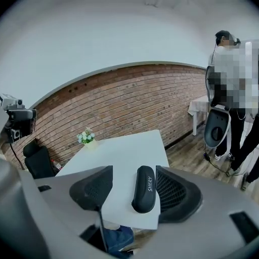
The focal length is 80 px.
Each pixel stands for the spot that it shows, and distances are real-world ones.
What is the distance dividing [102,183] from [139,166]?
1.083ft

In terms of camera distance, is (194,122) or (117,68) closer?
(117,68)

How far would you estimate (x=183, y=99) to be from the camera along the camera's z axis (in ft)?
3.790

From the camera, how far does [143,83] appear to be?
35.58 inches

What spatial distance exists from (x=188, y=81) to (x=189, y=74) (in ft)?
0.549

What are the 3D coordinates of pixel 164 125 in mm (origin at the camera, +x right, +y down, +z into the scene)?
(573, -71, 1180)

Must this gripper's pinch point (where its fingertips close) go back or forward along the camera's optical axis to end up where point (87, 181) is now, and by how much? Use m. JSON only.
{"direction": "back", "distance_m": 0.054}

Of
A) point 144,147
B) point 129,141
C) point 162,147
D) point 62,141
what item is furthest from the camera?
point 62,141

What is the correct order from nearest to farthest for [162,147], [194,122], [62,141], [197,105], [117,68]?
[162,147], [117,68], [62,141], [197,105], [194,122]

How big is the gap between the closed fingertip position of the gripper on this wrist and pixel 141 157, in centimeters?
33.8

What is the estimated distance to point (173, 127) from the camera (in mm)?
1250

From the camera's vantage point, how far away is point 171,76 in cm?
98.0

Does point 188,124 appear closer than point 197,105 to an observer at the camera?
No

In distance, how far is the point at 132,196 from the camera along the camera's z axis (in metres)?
0.240

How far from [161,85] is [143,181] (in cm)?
119.0

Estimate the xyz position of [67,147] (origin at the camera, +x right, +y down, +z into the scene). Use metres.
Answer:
(-0.827, 0.237, 0.861)

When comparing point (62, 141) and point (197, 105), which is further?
point (197, 105)

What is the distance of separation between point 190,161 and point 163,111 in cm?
90.1

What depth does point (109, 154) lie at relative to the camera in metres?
0.538

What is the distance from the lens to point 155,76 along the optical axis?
917 millimetres

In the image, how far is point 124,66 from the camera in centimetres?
71.3

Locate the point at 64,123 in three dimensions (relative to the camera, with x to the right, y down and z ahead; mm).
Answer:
(-789, -70, 779)

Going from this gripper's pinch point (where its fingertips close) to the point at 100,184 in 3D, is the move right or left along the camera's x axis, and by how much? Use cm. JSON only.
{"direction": "left", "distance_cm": 2.9}

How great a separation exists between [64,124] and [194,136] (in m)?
2.240

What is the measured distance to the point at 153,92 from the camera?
0.975m

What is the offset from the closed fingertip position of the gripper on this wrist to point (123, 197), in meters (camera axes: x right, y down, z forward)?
(-0.024, 0.215, 0.137)

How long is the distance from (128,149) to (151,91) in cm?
86.0
